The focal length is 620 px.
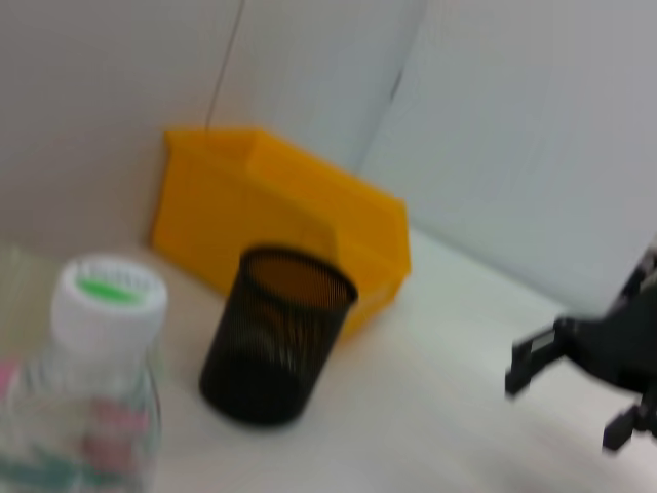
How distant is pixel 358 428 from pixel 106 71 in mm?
317

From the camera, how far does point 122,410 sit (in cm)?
19.4

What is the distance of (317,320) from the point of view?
379mm

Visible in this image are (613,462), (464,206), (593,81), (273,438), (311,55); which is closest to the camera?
(273,438)

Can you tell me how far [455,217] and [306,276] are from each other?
0.499 metres

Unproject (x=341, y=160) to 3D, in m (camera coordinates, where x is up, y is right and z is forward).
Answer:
(0.123, 0.028, 0.869)

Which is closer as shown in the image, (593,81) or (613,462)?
(613,462)

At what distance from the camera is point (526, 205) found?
33.45 inches

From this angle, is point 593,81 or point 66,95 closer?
point 66,95

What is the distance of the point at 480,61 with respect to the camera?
0.833 metres

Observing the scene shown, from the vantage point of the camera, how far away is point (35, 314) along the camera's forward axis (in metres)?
0.399

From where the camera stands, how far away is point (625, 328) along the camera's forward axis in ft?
1.293

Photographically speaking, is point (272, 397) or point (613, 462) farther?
point (613, 462)

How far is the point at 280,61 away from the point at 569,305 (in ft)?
1.688

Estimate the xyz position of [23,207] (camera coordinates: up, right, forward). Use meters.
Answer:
(0.029, -0.212, 0.450)

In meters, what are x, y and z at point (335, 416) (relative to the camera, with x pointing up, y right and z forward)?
(-0.125, 0.010, 0.466)

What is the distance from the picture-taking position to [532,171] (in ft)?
2.743

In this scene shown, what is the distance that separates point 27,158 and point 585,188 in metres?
0.662

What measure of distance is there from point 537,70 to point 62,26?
0.603 metres

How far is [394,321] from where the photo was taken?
64.2 centimetres

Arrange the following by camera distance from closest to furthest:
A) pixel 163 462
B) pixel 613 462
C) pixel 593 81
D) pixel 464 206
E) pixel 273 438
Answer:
1. pixel 163 462
2. pixel 273 438
3. pixel 613 462
4. pixel 593 81
5. pixel 464 206

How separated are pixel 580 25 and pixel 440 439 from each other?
55.5 cm

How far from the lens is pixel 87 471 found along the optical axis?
198 millimetres
